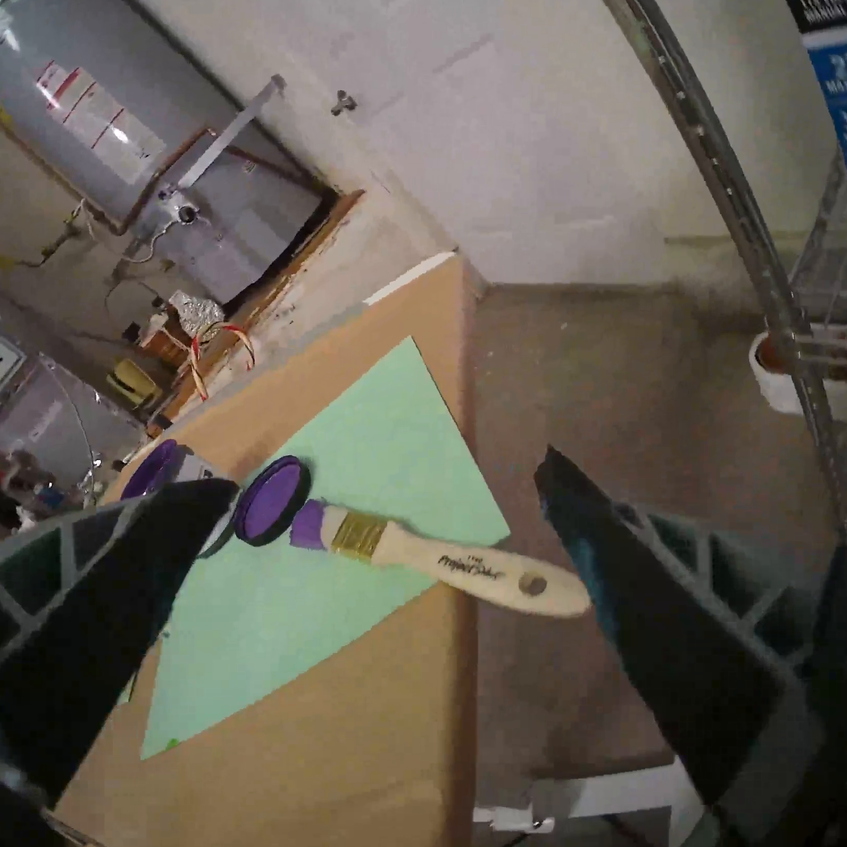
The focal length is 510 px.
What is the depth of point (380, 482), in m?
0.313
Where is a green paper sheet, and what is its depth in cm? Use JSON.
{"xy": [255, 616], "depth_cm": 30.5}
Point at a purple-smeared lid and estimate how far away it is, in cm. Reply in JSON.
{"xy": [264, 509], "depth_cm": 37.7}
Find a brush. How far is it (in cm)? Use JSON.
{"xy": [509, 580], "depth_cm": 19.6}
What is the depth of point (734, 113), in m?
0.736
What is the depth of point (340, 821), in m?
0.172
